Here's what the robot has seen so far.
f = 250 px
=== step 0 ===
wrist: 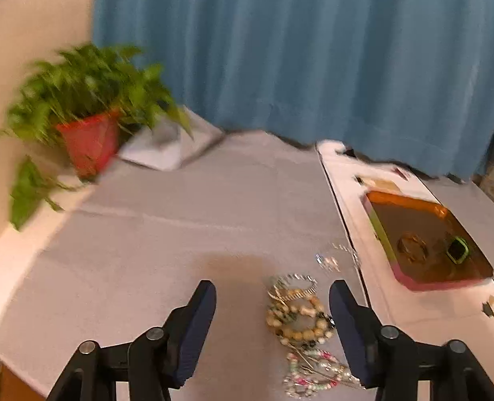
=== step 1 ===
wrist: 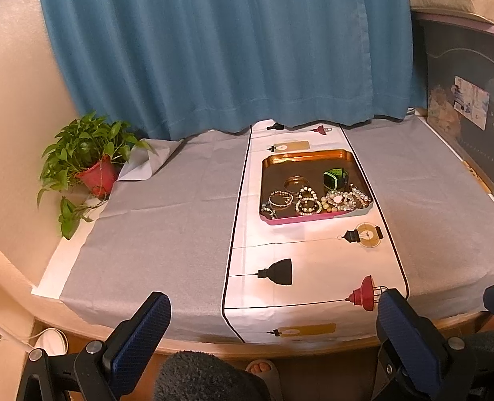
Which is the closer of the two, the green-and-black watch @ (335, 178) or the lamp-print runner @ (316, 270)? lamp-print runner
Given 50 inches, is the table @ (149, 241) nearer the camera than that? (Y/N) Y
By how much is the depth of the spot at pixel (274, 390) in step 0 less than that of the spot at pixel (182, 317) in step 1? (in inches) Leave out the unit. 9.3
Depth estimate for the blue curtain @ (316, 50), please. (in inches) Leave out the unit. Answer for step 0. 20.0
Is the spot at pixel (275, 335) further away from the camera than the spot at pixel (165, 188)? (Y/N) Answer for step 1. N
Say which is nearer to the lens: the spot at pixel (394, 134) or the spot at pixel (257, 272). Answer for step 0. spot at pixel (257, 272)
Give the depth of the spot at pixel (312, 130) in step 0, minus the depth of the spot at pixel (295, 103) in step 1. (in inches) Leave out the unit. -5.5
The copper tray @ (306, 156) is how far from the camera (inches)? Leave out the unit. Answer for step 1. 27.1
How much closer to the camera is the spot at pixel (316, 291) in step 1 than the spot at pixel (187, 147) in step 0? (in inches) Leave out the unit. 6.5
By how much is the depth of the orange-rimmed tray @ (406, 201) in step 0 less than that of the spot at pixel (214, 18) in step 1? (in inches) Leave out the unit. 5.2
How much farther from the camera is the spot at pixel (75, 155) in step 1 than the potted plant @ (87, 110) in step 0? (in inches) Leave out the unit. 10.8
